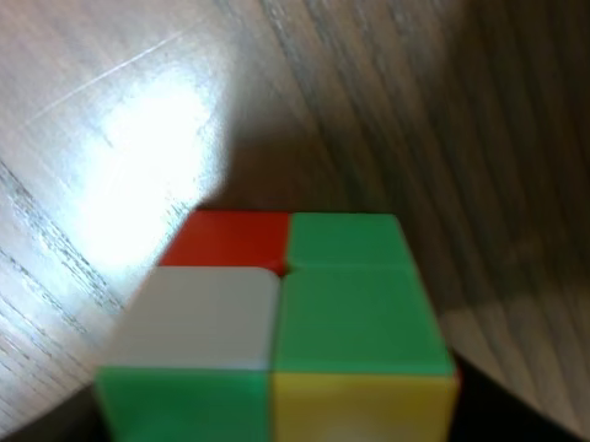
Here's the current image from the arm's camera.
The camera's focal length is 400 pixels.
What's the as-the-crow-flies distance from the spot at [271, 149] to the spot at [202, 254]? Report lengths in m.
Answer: about 0.029 m
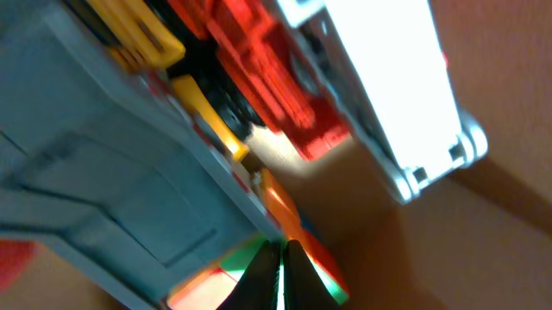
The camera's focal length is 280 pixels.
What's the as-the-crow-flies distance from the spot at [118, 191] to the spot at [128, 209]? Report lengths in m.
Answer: about 0.006 m
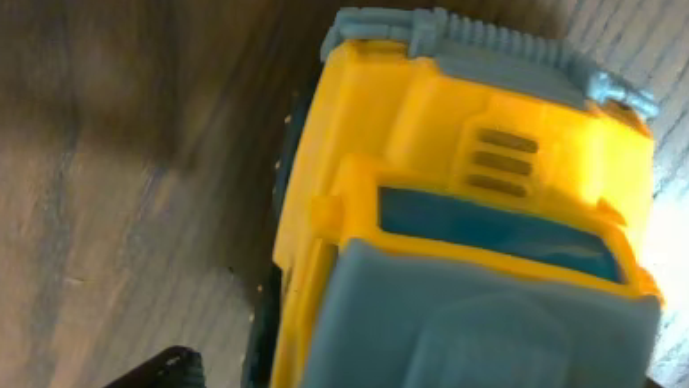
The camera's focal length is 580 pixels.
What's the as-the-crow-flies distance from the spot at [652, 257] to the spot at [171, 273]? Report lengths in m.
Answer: about 0.114 m
